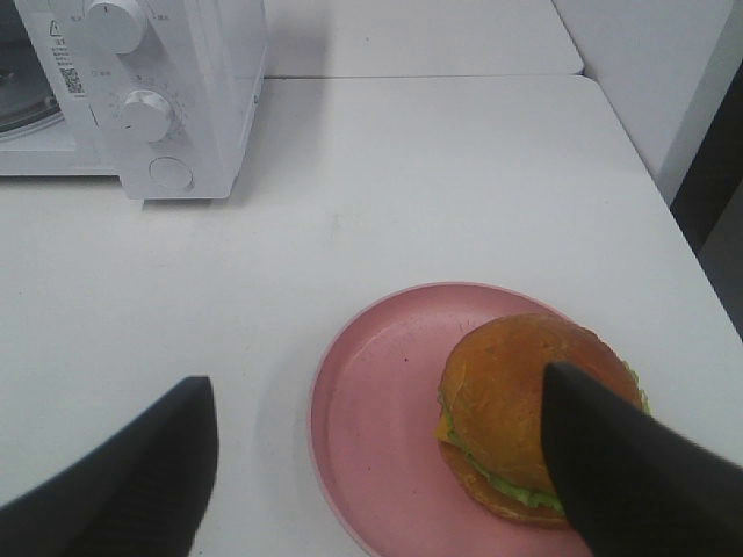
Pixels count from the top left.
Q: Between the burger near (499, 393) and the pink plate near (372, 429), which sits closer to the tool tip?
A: The burger.
